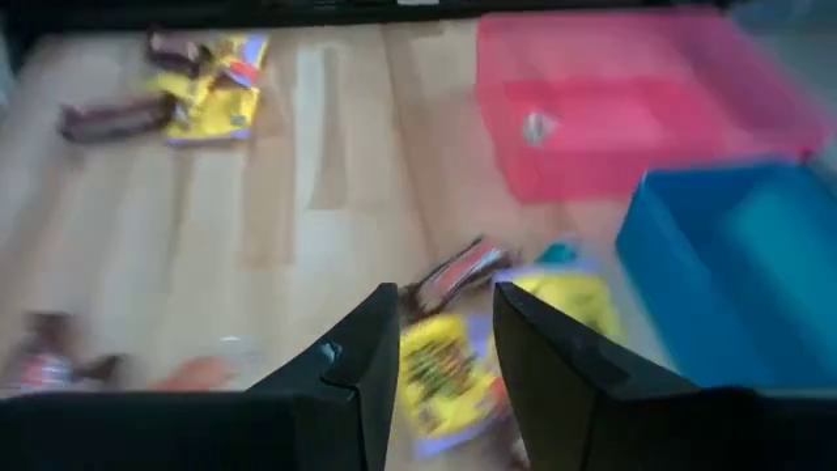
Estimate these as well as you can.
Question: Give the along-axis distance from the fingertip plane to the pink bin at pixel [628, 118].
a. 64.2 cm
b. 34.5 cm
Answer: b

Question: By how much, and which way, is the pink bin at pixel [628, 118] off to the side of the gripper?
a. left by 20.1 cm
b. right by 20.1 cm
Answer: b

